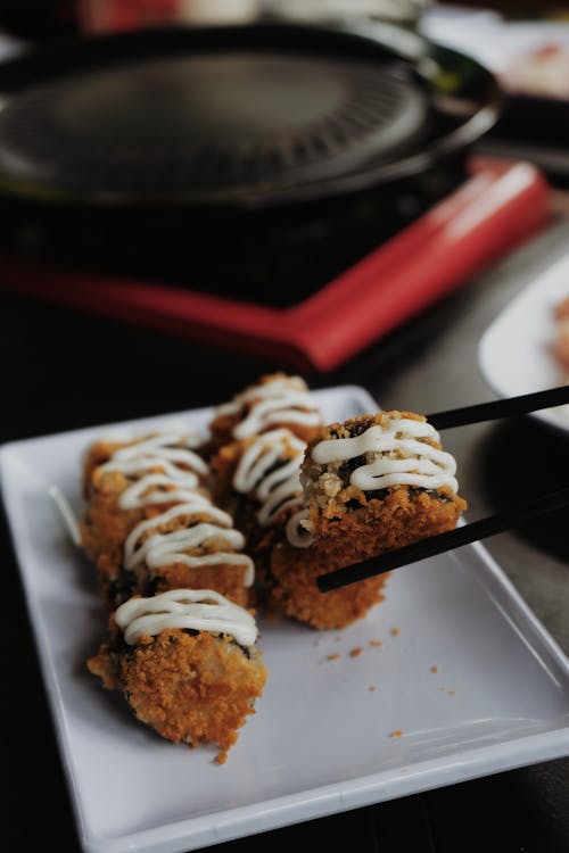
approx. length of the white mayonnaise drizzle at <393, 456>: 3.6 centimeters.
